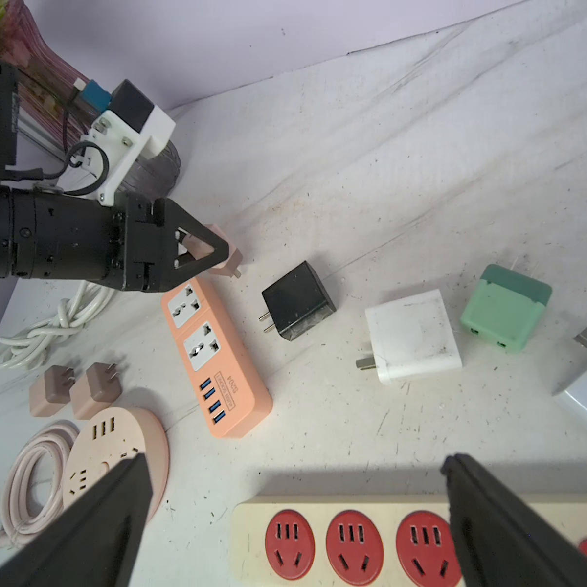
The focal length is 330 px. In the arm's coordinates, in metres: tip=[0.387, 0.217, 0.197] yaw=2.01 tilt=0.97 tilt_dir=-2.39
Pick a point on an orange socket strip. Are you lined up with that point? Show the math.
Orange socket strip: at (215, 356)
Spot straight below the gripper: (393, 463)
Offset right in the picture: about -0.144 m
Offset up in the picture: about 0.080 m
Picture right, in the arm's axes = (cos(yaw), sin(yaw)) = (cos(2.01), sin(2.01)) = (-0.425, 0.905)
Picture up, in the arm's axes = (-sin(yaw), cos(yaw)) = (-0.905, -0.425)
Move = offset right * picture right + offset up * picture up = -0.144 * (-0.425, 0.905) + 0.080 * (-0.905, -0.425) = (-0.011, -0.164) m
New position = tip + move = (0.387, 0.217) + (-0.011, -0.164) = (0.376, 0.053) m
Distance to move = sqrt((-0.011)^2 + (-0.164)^2) = 0.164 m
Lined up (within 0.02 m)? 0.164 >= 0.02, so no
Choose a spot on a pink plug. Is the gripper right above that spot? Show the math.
Pink plug: at (233, 263)
Spot straight below the gripper: (393, 463)
Offset right in the picture: about -0.144 m
Offset up in the picture: about 0.178 m
Picture right, in the arm's axes = (cos(yaw), sin(yaw)) = (cos(2.01), sin(2.01)) = (-0.425, 0.905)
Picture up, in the arm's axes = (-sin(yaw), cos(yaw)) = (-0.905, -0.425)
Move = offset right * picture right + offset up * picture up = -0.144 * (-0.425, 0.905) + 0.178 * (-0.905, -0.425) = (-0.100, -0.206) m
New position = tip + move = (0.387, 0.217) + (-0.100, -0.206) = (0.287, 0.011) m
Distance to move = sqrt((-0.100)^2 + (-0.206)^2) = 0.229 m
Lined up (within 0.02 m)? 0.229 >= 0.02, so no
